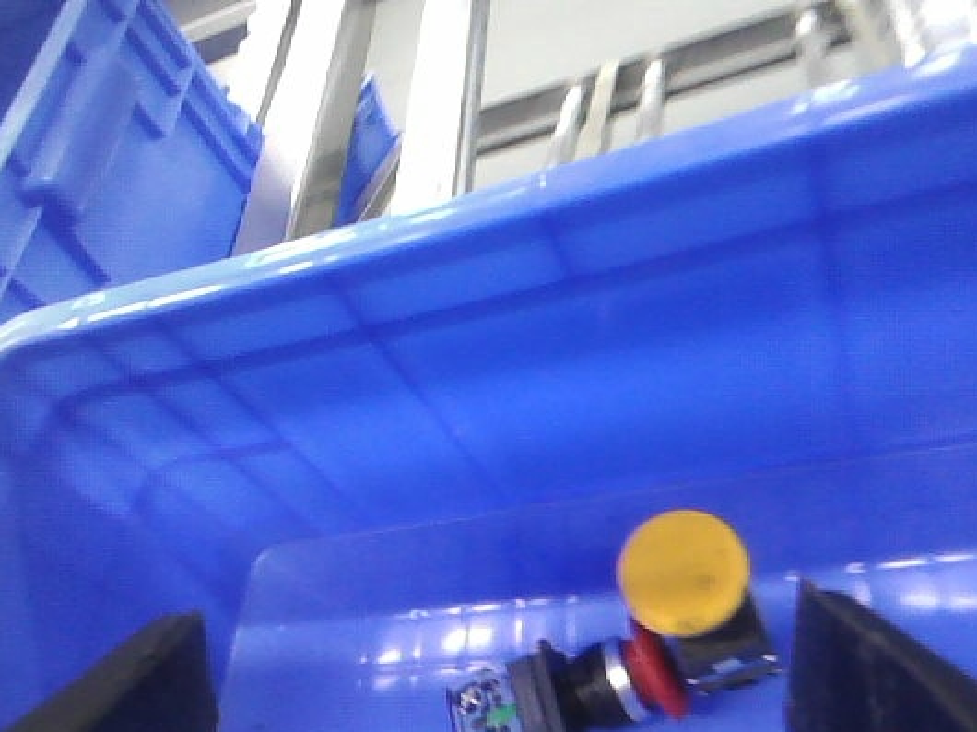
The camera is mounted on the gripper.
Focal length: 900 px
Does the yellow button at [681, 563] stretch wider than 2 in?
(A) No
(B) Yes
(A)
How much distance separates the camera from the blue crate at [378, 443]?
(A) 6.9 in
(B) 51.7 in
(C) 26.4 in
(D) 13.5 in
(D)
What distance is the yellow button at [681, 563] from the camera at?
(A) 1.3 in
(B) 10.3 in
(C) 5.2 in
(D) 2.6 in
(B)
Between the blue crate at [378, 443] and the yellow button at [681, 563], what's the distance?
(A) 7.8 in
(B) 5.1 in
(B)
